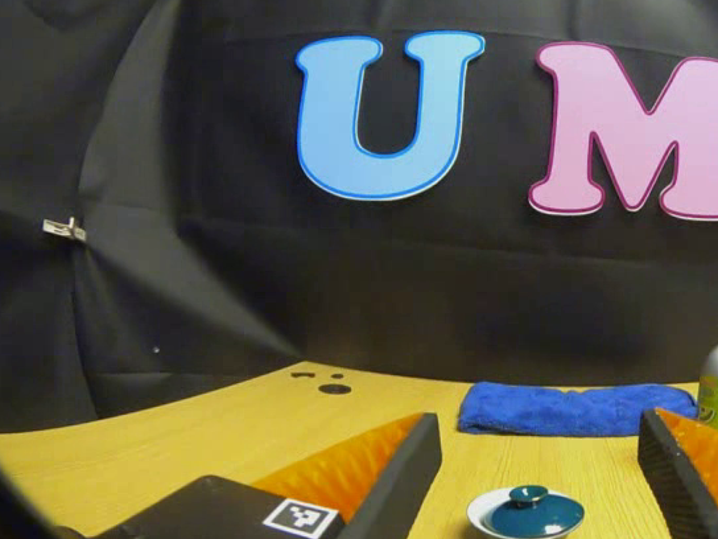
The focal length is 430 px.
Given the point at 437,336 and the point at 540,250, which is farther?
the point at 437,336

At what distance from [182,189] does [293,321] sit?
0.369m

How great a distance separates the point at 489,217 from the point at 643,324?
12.57 inches

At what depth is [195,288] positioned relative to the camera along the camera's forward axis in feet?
2.681

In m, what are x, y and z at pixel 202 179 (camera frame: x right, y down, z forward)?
(-0.327, -0.184, 0.795)

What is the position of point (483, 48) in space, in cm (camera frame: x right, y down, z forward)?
(17.4, -41.0, 58.4)

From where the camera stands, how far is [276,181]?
0.741 m

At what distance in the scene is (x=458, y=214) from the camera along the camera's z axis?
635 mm

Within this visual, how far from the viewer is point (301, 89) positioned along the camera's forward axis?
0.698m

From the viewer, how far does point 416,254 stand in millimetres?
676

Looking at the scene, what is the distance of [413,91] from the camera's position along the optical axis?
0.631 m

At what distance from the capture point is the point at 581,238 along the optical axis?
0.569m

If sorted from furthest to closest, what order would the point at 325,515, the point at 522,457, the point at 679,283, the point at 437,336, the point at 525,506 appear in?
the point at 437,336 > the point at 679,283 > the point at 522,457 > the point at 525,506 > the point at 325,515

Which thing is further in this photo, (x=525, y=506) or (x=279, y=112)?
(x=279, y=112)

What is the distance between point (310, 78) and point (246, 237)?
1.107 ft

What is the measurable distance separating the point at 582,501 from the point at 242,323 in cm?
68.3

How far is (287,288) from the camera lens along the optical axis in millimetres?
775

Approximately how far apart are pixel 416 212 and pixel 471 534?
519mm

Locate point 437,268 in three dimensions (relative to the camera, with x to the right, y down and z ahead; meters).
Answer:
(0.125, -0.001, 0.666)

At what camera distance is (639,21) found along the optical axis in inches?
18.81

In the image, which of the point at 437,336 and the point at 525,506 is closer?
the point at 525,506

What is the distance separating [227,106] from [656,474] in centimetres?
86.5

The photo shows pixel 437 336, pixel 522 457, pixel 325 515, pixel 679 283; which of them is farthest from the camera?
pixel 437 336
